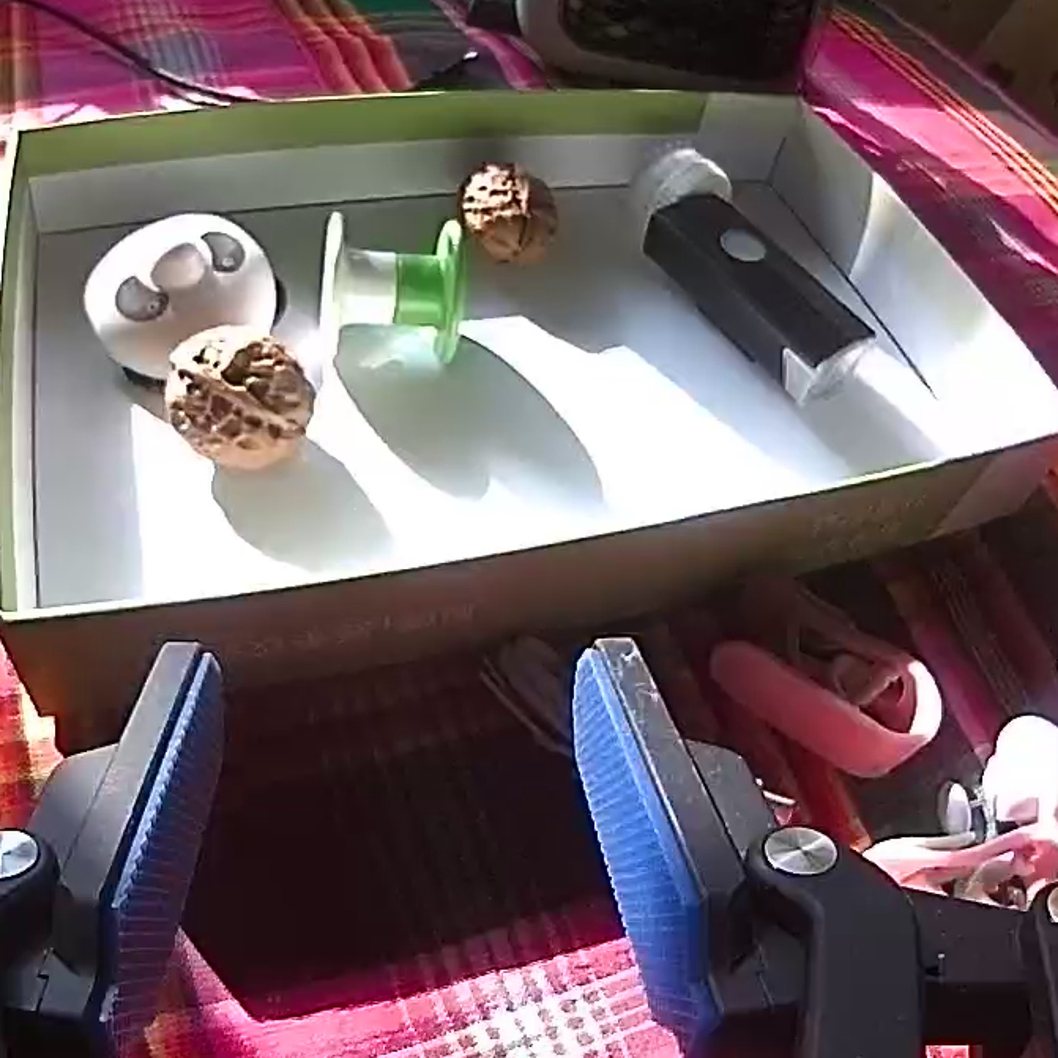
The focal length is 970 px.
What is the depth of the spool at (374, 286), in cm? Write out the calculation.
Real size ≈ 3.1 cm
Opposite edges: (322, 284), (462, 290)
Size in pixels = √((462 - 322)² + (290 - 284)²) = 140 px
Distance from the camera = focal length · real size / size in pixels = 970 · 3.1 / 140 = 21.5 cm
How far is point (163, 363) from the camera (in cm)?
21.2
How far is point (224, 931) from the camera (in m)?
0.144
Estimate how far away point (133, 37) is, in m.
0.334
